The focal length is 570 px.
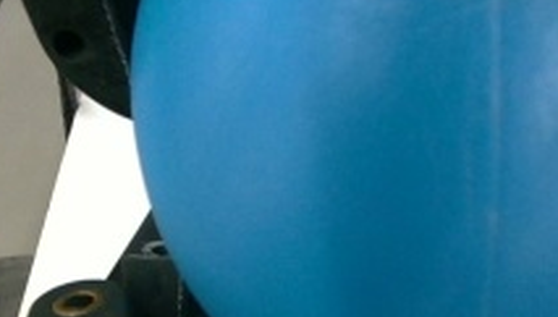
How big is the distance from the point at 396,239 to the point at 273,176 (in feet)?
0.040

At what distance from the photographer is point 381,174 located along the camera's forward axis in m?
0.048

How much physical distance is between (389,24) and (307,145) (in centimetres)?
1.2

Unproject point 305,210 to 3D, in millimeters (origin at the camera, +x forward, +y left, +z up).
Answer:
(51, -2, -5)

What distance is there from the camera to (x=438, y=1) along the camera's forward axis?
42 mm

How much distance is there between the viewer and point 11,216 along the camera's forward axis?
1.100m

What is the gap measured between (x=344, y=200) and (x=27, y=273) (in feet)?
1.581

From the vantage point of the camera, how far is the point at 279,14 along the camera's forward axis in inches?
1.81

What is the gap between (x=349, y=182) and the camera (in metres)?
0.049

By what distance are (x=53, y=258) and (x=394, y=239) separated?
0.324 metres

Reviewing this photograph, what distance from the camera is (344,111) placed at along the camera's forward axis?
4.6cm

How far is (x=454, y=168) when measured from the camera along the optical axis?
0.152 ft

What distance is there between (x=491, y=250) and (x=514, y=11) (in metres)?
0.020

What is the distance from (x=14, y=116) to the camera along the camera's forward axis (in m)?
1.228

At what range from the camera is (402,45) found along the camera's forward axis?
0.044 m

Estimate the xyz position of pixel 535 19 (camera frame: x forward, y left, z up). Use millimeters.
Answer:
(42, -19, 10)

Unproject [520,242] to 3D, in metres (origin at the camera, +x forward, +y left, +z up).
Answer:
(0.048, -0.021, -0.007)
